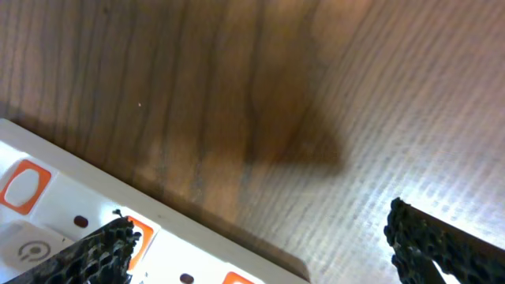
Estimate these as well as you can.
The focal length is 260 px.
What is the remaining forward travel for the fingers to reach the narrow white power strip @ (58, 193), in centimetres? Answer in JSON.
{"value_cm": 2.3}
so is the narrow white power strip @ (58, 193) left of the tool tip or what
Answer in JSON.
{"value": true}
